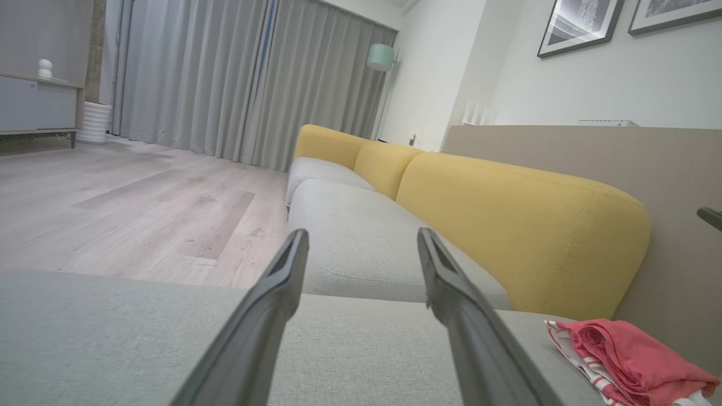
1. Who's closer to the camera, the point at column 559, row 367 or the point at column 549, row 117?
the point at column 559, row 367
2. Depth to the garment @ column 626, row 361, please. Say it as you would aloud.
thirty-three centimetres
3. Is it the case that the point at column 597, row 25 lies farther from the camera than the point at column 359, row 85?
no
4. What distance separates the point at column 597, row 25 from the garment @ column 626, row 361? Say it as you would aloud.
one hundred sixty centimetres
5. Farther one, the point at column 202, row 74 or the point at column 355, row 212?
the point at column 202, row 74
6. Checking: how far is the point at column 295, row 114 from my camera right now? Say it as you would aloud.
three hundred forty-one centimetres
